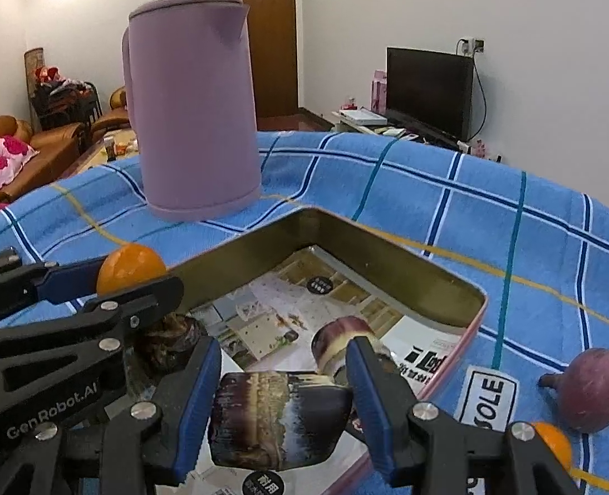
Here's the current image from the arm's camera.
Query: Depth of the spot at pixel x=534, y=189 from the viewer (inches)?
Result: The depth is 11.4 inches.
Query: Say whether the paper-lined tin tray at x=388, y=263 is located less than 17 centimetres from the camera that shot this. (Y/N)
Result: N.
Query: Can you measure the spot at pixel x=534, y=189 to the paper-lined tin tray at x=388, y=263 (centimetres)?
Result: I get 20.4 centimetres.
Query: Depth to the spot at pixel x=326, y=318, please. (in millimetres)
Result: It's roughly 222 millimetres from the lens.
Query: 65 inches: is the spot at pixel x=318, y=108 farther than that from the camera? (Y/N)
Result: Y.
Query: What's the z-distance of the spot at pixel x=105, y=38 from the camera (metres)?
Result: 3.054 metres from the camera.
